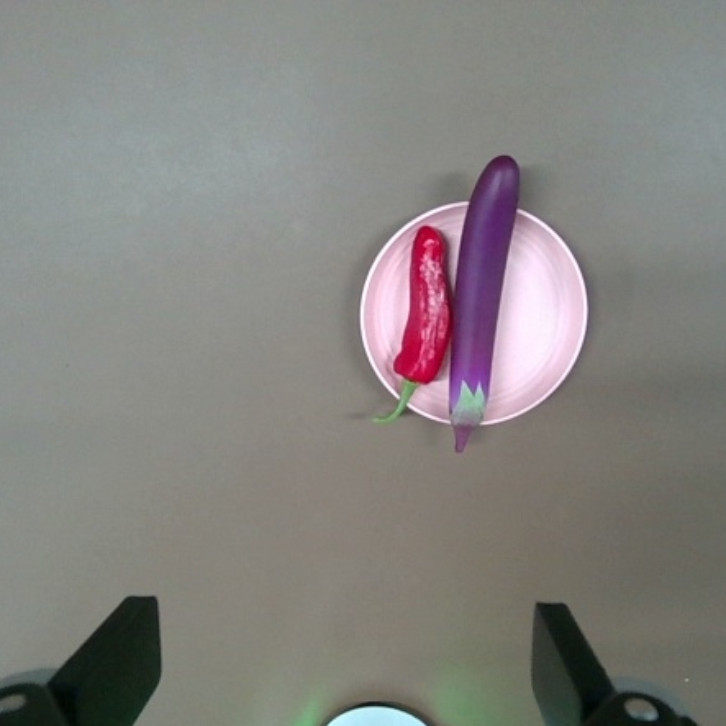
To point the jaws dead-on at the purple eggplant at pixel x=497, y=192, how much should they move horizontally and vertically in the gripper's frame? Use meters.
Right by 0.094 meters, up by 0.192 meters
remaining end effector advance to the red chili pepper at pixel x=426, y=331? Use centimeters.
Roughly 39.3 centimeters
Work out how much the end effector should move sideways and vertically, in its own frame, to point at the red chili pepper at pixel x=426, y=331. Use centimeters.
Right by 4.4 centimeters, up by 8.7 centimeters
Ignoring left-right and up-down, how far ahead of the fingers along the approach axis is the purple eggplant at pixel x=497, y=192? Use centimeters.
Roughly 34.0 centimeters
